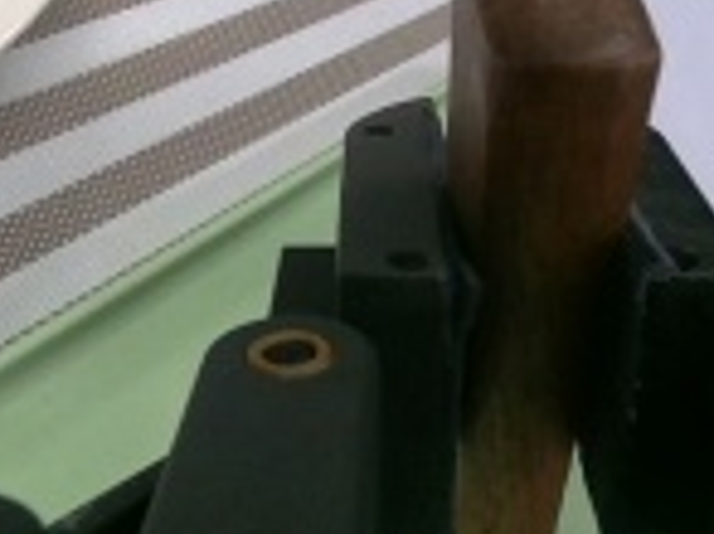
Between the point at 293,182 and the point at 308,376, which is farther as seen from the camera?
the point at 293,182

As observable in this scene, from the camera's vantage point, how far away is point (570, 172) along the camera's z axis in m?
0.080

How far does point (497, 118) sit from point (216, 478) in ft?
0.110

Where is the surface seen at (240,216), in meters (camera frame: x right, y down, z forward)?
(-0.028, -0.013, 0.256)

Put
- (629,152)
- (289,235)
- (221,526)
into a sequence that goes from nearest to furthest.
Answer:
(221,526) < (629,152) < (289,235)

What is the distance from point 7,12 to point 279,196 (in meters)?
0.088

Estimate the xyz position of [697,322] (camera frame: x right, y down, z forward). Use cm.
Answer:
(2.5, 0.4, 7.7)

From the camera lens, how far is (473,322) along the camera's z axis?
8.9 cm

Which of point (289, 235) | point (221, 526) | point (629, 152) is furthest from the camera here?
point (289, 235)

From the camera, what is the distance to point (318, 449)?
65mm

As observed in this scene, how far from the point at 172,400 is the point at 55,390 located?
0.027 m

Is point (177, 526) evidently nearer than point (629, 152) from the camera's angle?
Yes

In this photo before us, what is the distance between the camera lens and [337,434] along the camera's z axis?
66mm

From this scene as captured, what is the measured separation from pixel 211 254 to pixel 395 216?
0.168m

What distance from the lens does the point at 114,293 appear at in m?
0.225

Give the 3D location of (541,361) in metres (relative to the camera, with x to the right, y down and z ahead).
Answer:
(0.016, 0.008, 0.089)

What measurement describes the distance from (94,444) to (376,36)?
0.164 meters

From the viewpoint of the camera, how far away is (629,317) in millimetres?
80

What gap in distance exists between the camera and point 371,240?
8.4cm

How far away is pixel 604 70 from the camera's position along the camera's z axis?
2.94 inches

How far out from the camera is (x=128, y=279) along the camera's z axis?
0.228 metres

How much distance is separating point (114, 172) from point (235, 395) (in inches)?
7.34
